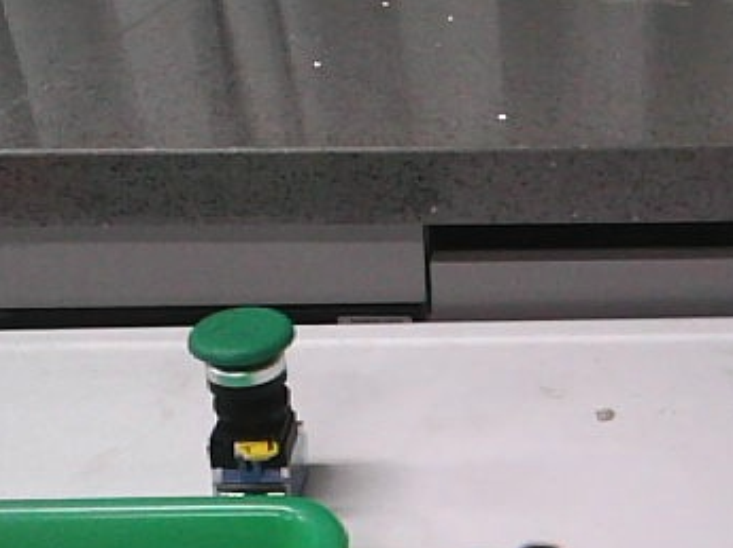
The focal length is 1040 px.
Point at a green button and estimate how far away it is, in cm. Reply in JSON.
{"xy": [241, 336], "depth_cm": 38.7}
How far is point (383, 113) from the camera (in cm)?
55.9
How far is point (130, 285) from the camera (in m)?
0.552
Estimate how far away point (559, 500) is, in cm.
42.3
